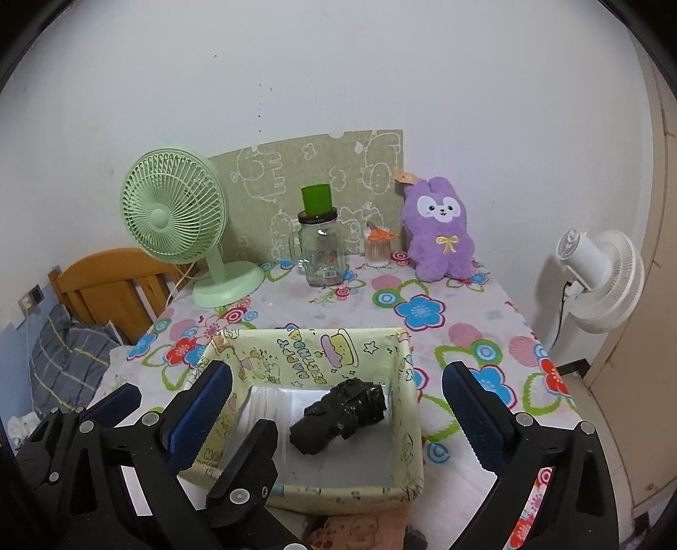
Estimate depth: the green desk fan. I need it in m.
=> 0.338 metres.
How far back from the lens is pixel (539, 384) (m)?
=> 0.241 metres.
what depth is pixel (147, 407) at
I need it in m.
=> 0.275 metres.
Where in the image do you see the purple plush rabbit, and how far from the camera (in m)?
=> (440, 229), 0.447 metres
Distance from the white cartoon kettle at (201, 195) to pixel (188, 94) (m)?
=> Not found.
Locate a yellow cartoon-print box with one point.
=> (406, 381)
